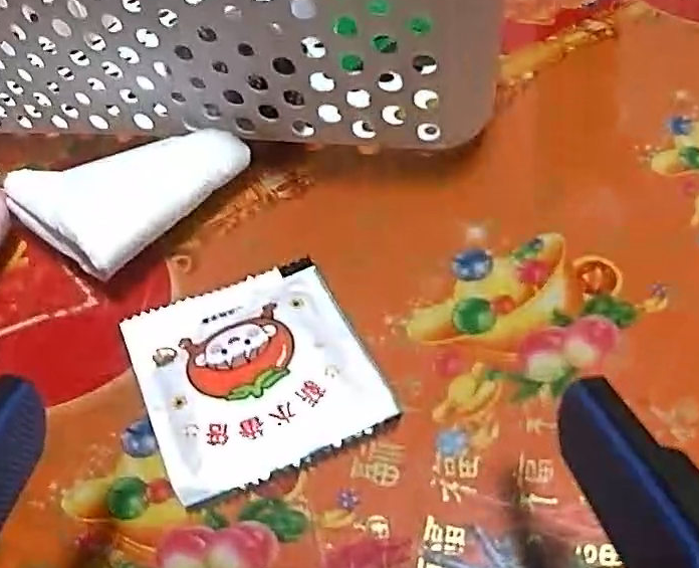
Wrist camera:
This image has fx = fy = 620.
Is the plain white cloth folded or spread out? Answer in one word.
Folded
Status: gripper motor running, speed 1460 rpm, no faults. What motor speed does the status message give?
The motor speed is 1460 rpm.
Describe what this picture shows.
A small white packet with a cartoon on it lies between two dark gripper jaws on a colourful orange surface, with a white cloth and a basket full of holes behind it.
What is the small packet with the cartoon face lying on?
An orange surface with printed pictures
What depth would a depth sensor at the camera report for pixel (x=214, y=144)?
Its depth is about 218 millimeters.
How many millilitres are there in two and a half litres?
There are 2500 millilitres in two and a half litres.
